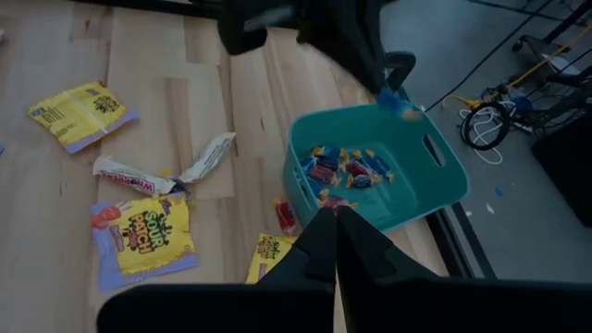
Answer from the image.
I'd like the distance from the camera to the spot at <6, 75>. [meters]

0.327 m

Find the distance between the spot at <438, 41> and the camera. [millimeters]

2419 mm

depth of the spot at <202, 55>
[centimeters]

43.1 cm

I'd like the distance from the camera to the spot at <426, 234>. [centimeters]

39.7 cm

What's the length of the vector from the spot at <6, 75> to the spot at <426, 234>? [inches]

20.8 in

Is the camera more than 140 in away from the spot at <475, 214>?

Nope

